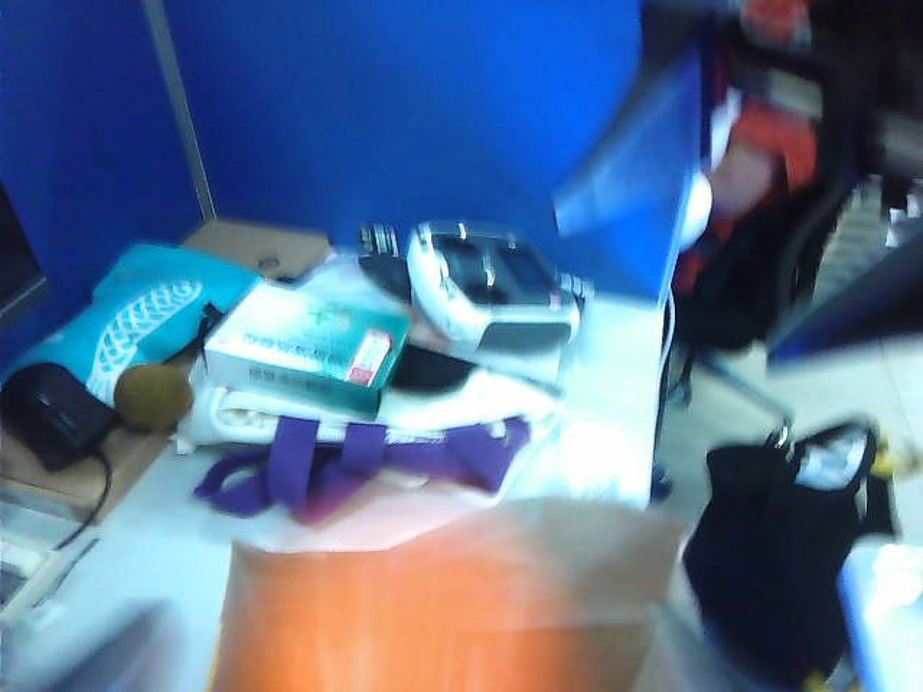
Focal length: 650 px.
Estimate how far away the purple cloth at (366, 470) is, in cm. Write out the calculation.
Real size ≈ 24.5 cm
Opposite edges: (209, 469), (507, 471)
Size in pixels = √((507 - 209)² + (471 - 469)²) = 298 px
Distance = focal length × real size / size in pixels = 650 × 24.5 / 298 = 53.4 cm
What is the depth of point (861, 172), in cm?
20.7
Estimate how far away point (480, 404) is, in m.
0.587
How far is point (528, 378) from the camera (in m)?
0.637
